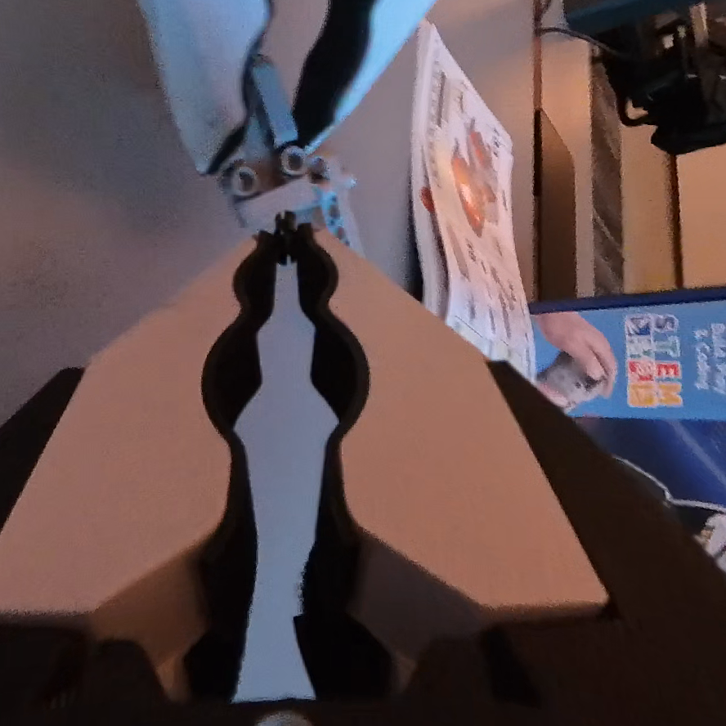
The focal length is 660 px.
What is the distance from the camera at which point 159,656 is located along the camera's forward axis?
0.242 ft

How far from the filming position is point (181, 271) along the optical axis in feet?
0.578

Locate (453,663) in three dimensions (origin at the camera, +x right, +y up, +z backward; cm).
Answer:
(0.7, -2.6, -6.3)

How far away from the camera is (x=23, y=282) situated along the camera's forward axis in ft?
0.443

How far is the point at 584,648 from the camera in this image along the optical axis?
0.219 ft

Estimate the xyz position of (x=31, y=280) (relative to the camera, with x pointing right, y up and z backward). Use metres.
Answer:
(-0.074, 0.019, -0.137)

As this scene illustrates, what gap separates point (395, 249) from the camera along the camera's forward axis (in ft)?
0.936

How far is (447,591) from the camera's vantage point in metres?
0.070

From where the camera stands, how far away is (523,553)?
0.074m

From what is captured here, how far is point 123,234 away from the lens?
0.158 m

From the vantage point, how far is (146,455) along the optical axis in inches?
3.14
